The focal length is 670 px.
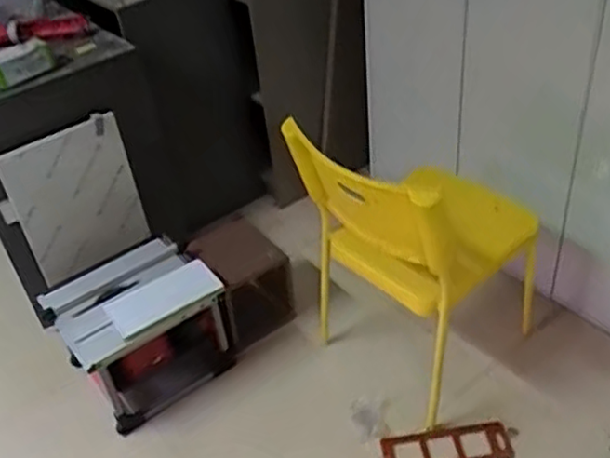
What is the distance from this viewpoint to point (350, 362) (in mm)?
1955

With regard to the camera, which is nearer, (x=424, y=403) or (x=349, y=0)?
(x=424, y=403)

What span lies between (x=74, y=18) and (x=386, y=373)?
1538 millimetres

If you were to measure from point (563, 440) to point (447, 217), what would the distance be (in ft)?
2.253

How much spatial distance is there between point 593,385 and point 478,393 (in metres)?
0.301

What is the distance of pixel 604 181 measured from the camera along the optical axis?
183.3 centimetres

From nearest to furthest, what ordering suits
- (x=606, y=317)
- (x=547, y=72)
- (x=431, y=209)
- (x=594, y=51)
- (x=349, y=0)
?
(x=431, y=209), (x=594, y=51), (x=547, y=72), (x=606, y=317), (x=349, y=0)

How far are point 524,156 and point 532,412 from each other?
722mm

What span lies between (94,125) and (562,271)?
147.7 centimetres

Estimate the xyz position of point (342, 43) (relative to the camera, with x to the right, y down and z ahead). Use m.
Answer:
(0.138, -0.682, 2.474)

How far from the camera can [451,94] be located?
81.75 inches

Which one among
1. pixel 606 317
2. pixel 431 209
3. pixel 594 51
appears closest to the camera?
pixel 431 209

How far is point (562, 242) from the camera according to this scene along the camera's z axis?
6.574ft

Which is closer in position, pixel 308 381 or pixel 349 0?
pixel 308 381

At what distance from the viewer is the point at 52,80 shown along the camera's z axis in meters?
1.866

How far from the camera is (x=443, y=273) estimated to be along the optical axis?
4.891 feet

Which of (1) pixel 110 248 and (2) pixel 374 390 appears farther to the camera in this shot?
(1) pixel 110 248

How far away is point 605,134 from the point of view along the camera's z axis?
1.753 metres

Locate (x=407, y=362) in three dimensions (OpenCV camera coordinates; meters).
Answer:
(0.288, 0.375, 1.891)

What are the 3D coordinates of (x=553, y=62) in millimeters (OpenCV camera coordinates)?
(654, -436, 1775)

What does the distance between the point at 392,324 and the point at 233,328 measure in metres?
0.467

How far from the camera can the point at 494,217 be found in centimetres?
144.8

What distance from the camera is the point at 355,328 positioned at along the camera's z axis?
2.011 meters
